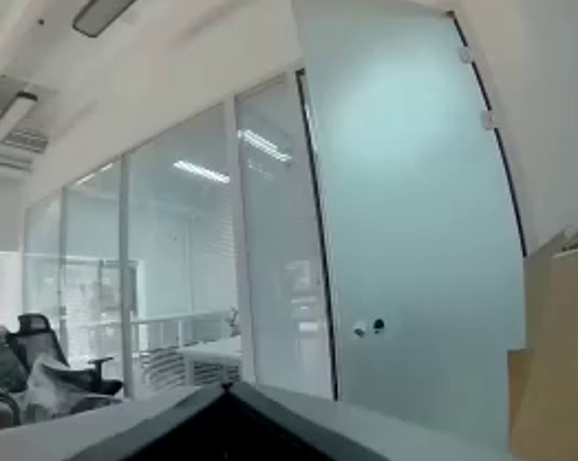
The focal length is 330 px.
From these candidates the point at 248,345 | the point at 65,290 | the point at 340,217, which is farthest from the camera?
the point at 65,290

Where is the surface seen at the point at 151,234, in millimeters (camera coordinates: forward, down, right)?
(2087, 33, -916)

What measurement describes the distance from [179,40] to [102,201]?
1421 mm

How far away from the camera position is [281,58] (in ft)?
5.772

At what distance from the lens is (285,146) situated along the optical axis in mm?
1696

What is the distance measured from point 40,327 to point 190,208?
1498 millimetres

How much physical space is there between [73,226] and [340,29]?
270.0cm

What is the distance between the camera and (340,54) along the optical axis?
3.356 ft

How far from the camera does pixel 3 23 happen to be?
1.929 meters

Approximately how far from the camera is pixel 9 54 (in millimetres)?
2111

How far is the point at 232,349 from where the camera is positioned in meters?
1.693

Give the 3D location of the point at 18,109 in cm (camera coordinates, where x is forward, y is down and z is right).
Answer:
(208.1, -100.3, -218.7)

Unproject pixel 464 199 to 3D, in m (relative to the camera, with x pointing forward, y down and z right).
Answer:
(1.116, -0.103, 0.614)

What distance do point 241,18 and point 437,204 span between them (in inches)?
69.18

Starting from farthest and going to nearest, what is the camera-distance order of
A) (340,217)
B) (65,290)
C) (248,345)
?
1. (65,290)
2. (248,345)
3. (340,217)

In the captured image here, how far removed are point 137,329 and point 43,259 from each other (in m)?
1.725

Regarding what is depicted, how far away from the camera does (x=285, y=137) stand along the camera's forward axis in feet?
5.584

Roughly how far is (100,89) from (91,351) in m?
2.380

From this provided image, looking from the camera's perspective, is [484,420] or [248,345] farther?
[248,345]

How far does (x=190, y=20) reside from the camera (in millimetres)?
2167

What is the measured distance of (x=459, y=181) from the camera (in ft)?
3.688

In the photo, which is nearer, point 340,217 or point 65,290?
point 340,217

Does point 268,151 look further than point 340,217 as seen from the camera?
Yes
